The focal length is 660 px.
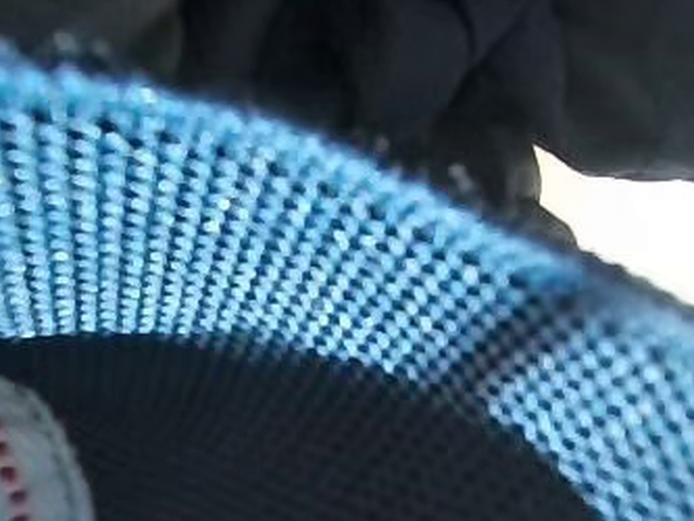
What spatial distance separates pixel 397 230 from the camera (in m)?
0.06

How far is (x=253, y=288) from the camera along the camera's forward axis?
0.221 ft

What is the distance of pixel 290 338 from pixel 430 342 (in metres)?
0.01

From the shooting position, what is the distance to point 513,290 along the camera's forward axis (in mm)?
65

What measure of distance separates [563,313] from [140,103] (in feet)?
0.14

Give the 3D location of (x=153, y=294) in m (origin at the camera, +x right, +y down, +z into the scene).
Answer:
(-0.020, 0.004, 0.066)

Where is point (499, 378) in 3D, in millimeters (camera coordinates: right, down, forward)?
(16, 13, 72)

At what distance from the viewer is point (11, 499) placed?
0.199 feet

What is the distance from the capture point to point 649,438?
2.66 inches

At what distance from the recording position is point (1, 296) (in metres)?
0.06

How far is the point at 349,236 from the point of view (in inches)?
2.47

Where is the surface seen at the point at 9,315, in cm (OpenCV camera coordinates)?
(-3.5, 0.6, 6.5)

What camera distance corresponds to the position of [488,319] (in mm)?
67

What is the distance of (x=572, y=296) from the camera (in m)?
0.06

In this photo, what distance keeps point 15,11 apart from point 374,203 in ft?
0.11
